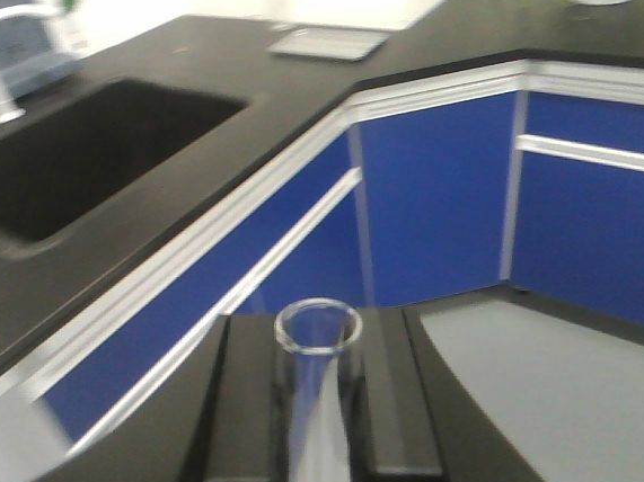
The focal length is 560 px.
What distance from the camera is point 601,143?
3.865ft

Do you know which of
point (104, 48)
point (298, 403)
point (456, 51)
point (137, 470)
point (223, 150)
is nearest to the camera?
point (137, 470)

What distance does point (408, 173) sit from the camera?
1.264 metres

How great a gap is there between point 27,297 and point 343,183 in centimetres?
69.5

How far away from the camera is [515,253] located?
1478 mm

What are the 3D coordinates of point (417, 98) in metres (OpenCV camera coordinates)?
(0.200, -0.298, 1.145)

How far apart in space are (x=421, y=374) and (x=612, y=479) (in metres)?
1.360

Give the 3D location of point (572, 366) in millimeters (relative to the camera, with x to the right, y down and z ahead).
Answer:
(631, 316, 1431)

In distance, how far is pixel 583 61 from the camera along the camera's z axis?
1.072 m

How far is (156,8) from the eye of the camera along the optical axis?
1.524m

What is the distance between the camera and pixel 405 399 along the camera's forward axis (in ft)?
0.291

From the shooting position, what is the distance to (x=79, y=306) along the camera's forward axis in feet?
2.174

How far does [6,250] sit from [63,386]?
0.201 m

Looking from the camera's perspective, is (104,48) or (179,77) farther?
(104,48)

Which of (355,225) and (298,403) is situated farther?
(355,225)

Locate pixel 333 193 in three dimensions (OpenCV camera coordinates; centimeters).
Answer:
(2.4, -10.2, 116.8)

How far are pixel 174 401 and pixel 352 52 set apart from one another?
46.41 inches

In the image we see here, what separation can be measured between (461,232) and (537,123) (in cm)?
32.8

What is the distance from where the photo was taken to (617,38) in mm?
1095

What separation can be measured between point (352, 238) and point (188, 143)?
1.427 ft

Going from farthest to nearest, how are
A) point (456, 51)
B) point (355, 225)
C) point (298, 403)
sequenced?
point (355, 225), point (456, 51), point (298, 403)

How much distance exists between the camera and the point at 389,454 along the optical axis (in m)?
0.078

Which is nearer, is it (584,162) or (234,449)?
(234,449)
